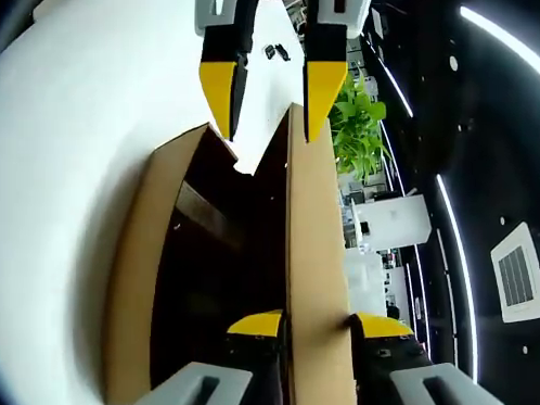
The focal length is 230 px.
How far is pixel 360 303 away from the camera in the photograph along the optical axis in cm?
100.3

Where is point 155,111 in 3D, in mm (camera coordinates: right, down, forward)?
(-160, -122, 264)

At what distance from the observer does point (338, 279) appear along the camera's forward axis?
0.121 meters

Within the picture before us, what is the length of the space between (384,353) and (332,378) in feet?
0.147

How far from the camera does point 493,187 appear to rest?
6.361ft

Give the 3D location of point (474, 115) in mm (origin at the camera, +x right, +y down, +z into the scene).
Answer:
(2798, -1304, 2068)

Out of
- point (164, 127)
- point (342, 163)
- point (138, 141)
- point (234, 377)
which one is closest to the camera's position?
point (234, 377)

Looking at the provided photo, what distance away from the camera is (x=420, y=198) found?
13.274 ft

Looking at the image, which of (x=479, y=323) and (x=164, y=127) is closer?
(x=164, y=127)

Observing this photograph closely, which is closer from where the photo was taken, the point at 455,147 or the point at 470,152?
the point at 470,152

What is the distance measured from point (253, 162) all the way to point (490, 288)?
3.777 meters

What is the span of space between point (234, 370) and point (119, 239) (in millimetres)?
199

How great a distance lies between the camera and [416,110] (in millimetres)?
3725

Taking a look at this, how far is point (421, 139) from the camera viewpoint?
148.81 inches

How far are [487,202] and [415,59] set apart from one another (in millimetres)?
3084

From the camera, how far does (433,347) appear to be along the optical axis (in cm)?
339.6

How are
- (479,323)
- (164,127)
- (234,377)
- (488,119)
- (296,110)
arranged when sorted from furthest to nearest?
(479,323) → (488,119) → (164,127) → (296,110) → (234,377)

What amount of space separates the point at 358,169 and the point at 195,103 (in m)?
0.544

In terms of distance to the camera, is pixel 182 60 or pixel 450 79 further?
pixel 450 79

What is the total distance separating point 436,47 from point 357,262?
12.947 feet

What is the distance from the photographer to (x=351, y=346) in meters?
0.095

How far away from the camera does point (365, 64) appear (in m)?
4.609

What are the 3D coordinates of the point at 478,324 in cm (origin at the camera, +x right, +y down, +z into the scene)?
(329.0, 201.6, 211.1)
